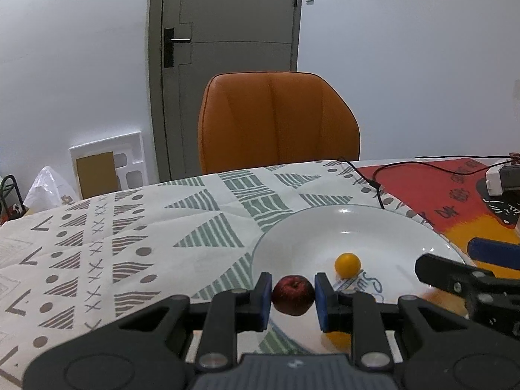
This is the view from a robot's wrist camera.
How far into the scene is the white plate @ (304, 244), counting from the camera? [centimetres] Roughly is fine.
28 cm
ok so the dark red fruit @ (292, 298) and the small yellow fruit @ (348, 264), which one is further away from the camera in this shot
the small yellow fruit
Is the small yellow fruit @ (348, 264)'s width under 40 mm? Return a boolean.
true
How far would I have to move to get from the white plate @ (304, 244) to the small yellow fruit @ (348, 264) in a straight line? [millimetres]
50 mm
